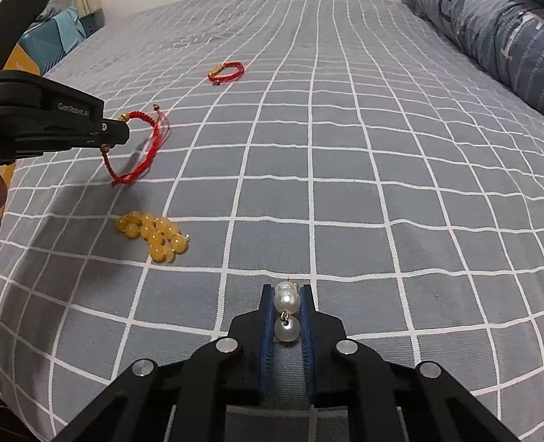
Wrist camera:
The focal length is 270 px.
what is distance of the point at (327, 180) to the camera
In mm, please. Roughly 186 mm
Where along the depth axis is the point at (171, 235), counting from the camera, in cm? Roughly 15.8 cm
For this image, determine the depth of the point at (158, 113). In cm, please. Roughly 26.2 cm
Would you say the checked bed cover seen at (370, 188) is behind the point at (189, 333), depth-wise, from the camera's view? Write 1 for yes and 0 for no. 1
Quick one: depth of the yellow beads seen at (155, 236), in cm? Roughly 15.8 cm
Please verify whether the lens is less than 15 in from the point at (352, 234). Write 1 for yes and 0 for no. 1
